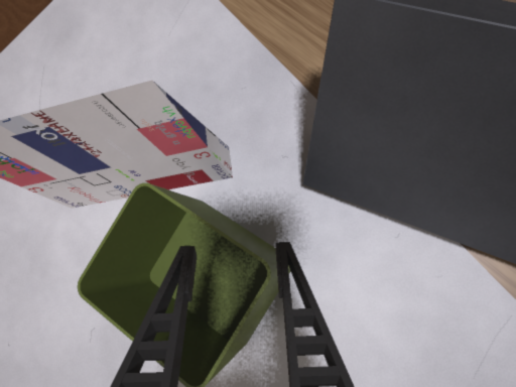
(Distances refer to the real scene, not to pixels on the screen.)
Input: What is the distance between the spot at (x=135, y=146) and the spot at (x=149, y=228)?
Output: 51 millimeters.
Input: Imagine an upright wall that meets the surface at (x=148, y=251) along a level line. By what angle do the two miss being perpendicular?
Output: 90 deg.
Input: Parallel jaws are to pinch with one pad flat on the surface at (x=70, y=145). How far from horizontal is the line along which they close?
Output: 12 deg.
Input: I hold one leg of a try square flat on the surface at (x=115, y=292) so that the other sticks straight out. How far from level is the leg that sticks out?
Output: 0 deg.
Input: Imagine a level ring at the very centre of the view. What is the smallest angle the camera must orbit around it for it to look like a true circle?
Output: 16 deg.
